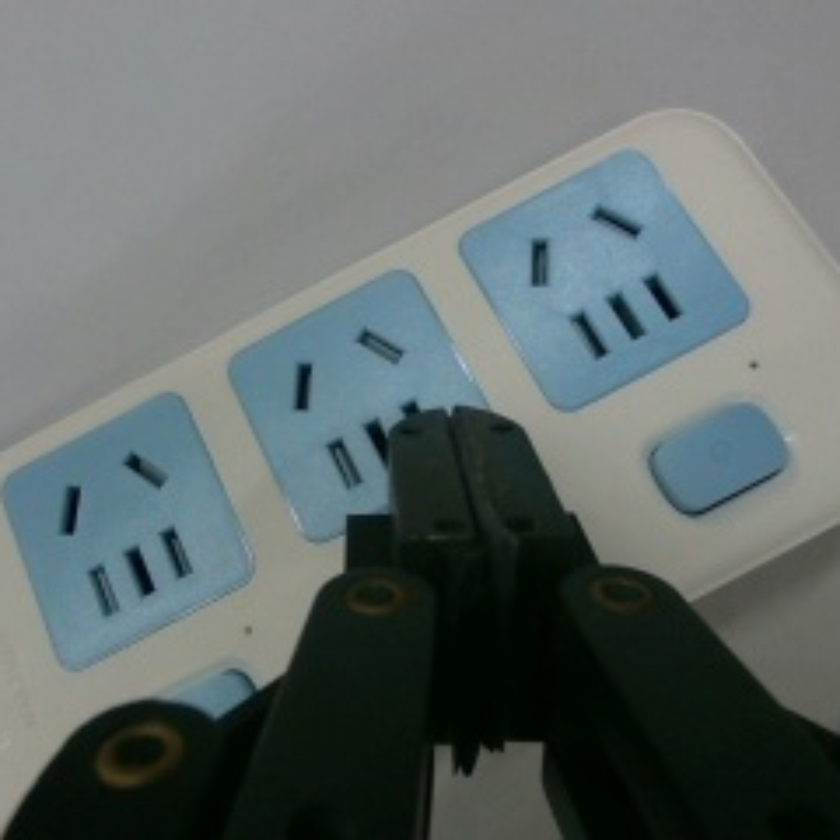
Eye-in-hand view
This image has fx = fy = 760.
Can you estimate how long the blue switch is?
roughly 1.9 cm

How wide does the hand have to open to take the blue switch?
roughly 1.2 cm

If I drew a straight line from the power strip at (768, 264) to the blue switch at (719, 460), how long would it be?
roughly 3.4 cm

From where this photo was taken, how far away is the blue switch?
roughly 11.1 cm

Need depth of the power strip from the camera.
roughly 12.0 cm

